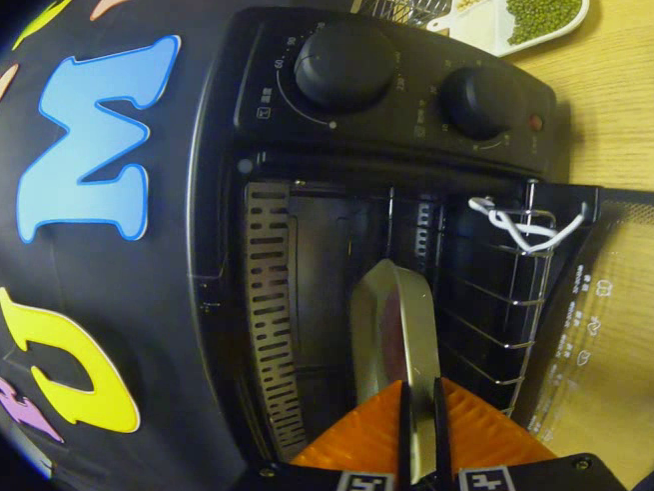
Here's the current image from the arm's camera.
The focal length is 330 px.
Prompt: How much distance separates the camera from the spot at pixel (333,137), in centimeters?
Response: 11.2cm.

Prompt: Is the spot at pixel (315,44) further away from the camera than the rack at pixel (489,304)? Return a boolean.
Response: False

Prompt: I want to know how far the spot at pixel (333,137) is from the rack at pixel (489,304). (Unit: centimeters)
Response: 11.7cm.

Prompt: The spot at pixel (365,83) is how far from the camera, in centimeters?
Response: 10.2cm.

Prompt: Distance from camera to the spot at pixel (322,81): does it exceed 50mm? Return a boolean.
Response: True

